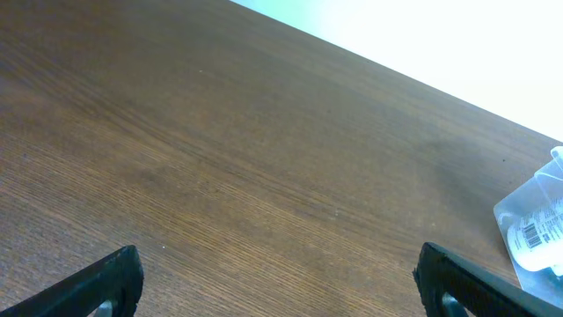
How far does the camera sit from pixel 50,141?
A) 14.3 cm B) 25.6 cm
B) 25.6 cm
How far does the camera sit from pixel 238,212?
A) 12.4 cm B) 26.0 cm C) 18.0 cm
B) 26.0 cm
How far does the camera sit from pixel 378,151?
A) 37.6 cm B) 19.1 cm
A) 37.6 cm
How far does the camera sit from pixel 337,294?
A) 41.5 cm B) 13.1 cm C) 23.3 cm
C) 23.3 cm
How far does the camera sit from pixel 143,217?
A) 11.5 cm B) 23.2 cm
B) 23.2 cm
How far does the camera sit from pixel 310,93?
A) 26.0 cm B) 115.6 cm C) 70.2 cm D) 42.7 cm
D) 42.7 cm
